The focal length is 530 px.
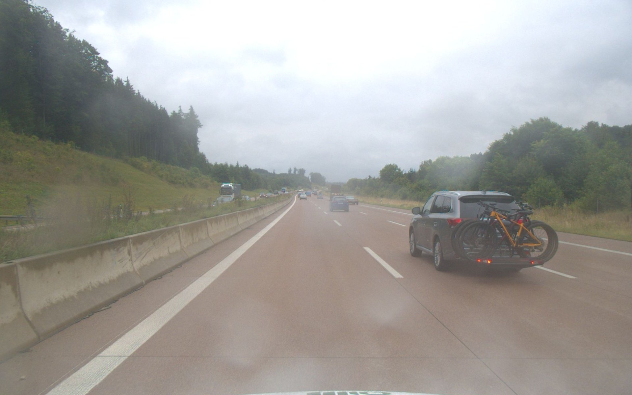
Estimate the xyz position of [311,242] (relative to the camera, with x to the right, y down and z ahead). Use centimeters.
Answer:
(-30, 152, 1744)

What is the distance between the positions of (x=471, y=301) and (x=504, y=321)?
125cm

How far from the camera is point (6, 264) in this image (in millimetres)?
5534

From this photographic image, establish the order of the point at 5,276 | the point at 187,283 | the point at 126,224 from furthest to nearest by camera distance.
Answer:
the point at 126,224 > the point at 187,283 > the point at 5,276

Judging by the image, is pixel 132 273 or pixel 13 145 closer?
pixel 132 273

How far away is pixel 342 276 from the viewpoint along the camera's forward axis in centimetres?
1011

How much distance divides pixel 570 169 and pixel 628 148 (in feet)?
30.8

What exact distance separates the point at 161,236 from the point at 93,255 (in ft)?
11.0

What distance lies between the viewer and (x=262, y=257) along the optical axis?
1330 cm

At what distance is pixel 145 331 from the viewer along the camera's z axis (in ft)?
19.7

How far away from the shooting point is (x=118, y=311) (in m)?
7.00

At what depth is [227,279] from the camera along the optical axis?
974 centimetres

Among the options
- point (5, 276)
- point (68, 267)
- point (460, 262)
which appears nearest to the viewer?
point (5, 276)

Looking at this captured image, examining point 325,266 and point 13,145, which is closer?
point 325,266

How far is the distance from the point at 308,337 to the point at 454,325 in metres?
1.85

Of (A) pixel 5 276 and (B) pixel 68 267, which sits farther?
(B) pixel 68 267

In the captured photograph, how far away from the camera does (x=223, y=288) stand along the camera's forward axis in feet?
28.8

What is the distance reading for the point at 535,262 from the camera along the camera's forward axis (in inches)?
340

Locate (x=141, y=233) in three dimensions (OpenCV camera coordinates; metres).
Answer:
(-3.41, 0.72, 10.07)

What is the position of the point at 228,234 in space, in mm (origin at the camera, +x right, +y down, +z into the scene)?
(-3278, 1366, 18809)

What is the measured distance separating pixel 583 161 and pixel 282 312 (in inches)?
2528

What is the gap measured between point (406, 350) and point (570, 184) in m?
67.0

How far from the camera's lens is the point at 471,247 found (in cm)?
908
